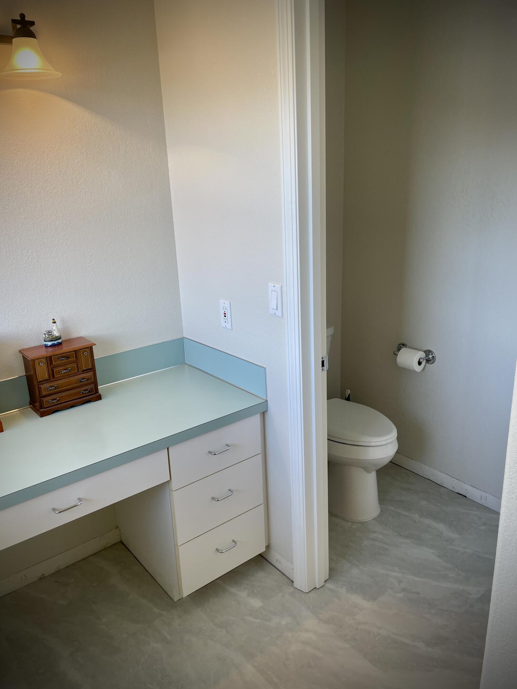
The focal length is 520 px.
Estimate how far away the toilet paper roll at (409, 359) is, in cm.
261.5
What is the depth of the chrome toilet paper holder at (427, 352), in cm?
263.8
